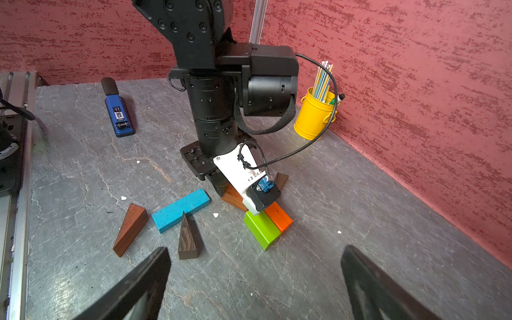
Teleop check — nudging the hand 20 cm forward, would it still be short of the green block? Nope.
